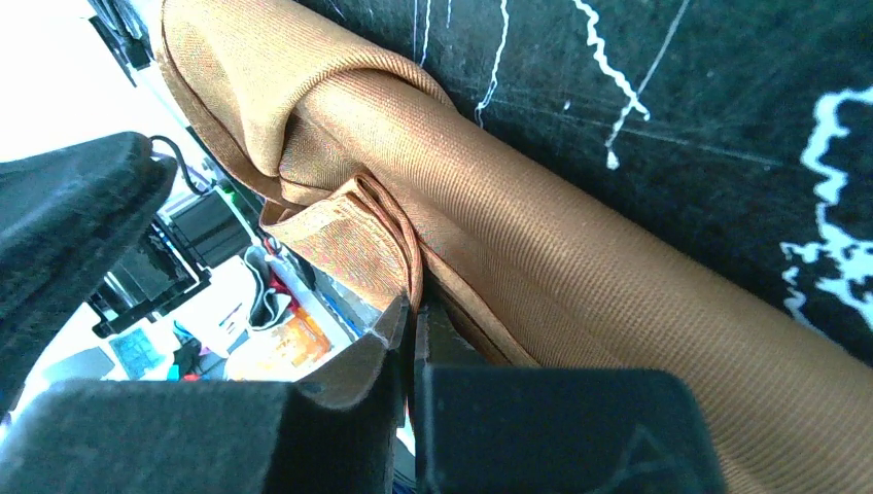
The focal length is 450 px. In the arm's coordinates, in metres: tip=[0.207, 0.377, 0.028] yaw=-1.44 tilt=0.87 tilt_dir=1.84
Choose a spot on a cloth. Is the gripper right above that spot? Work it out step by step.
Cloth: at (322, 117)
Where the gripper would land: (440, 284)
Offset right in the picture: about -0.017 m
Offset up in the picture: about 0.072 m
Picture right, in the arm's axes = (cos(yaw), sin(yaw)) = (cos(-1.44), sin(-1.44)) = (0.130, -0.991)
Picture up, in the arm's axes = (-sin(yaw), cos(yaw)) = (0.991, 0.130)
Move = offset right * picture right + offset up * picture up = -0.017 * (0.130, -0.991) + 0.072 * (0.991, 0.130) = (0.069, 0.026) m
Target = tip + move = (0.207, 0.377) + (0.069, 0.026) = (0.276, 0.403) m
Length of the move = sqrt(0.069^2 + 0.026^2) = 0.074 m
Lined up (within 0.02 m)? 0.074 >= 0.02, so no
